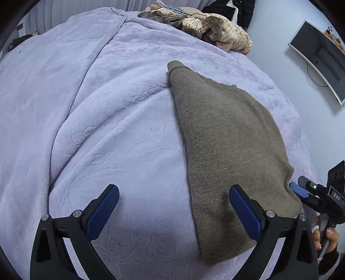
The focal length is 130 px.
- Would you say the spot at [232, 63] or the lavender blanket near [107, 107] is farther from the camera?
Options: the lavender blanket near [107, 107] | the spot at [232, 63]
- the spot at [232, 63]
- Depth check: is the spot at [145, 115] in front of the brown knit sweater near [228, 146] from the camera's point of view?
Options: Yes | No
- No
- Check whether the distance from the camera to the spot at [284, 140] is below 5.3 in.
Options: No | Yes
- No
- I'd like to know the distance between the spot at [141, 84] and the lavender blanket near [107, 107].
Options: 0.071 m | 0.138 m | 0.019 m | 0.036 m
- 0.071 m
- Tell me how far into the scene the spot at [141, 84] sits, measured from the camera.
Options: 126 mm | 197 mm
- 197 mm
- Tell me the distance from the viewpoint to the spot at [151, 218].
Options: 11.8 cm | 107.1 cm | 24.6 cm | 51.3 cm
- 11.8 cm
